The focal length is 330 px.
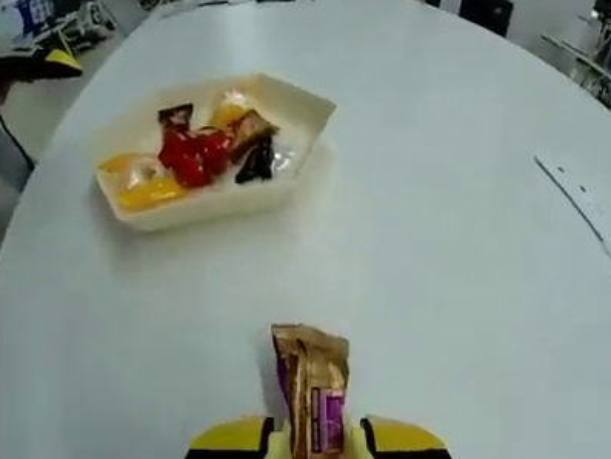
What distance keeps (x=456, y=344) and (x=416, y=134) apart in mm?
219

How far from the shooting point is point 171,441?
12.9 cm

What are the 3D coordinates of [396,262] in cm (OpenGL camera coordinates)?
(5.8, -2.1, -20.3)

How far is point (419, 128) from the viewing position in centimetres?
31.8

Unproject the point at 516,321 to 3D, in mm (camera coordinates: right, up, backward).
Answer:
(136, -55, -172)

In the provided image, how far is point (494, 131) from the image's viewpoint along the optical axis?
0.333 m

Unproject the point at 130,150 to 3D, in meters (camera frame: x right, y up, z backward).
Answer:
(-0.169, 0.082, -0.278)

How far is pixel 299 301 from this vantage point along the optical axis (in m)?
0.184

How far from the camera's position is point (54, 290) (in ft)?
0.619

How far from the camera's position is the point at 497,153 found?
300 millimetres

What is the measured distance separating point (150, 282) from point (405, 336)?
0.162 m

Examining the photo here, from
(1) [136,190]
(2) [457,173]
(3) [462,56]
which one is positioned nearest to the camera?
(1) [136,190]

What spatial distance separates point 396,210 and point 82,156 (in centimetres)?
33.8

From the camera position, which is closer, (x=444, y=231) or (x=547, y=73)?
(x=444, y=231)

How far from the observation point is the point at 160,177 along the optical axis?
233 millimetres

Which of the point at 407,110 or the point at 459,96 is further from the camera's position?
the point at 459,96

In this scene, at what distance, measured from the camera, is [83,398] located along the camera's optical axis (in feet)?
0.458

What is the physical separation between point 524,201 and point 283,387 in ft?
0.859

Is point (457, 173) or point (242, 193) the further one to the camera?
point (457, 173)

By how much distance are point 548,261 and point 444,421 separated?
0.523 ft

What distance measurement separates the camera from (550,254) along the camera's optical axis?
20.9cm

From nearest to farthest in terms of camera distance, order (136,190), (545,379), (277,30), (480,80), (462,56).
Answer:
(545,379), (136,190), (480,80), (462,56), (277,30)

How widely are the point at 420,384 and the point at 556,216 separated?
8.63 inches
